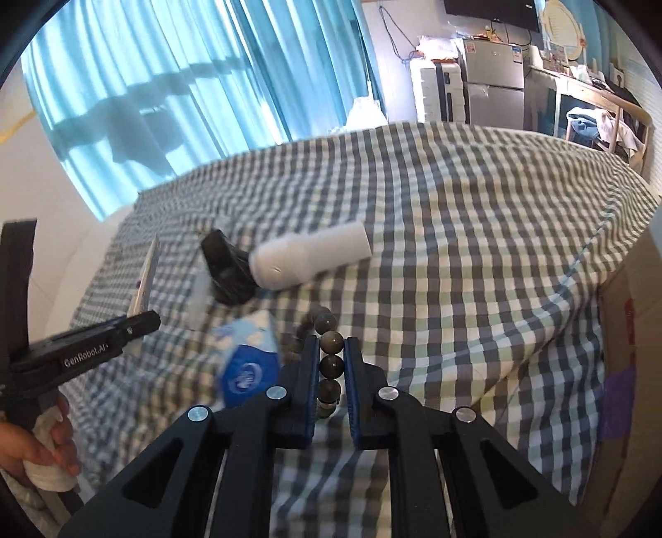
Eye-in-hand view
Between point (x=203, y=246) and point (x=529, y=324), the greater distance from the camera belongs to point (x=203, y=246).
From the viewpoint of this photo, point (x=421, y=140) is 27.4cm away.
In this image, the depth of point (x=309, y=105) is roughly 170.3cm.
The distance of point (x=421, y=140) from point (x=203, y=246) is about 28.0cm.
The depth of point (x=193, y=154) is 107.2cm.
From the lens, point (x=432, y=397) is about 12.7cm away.
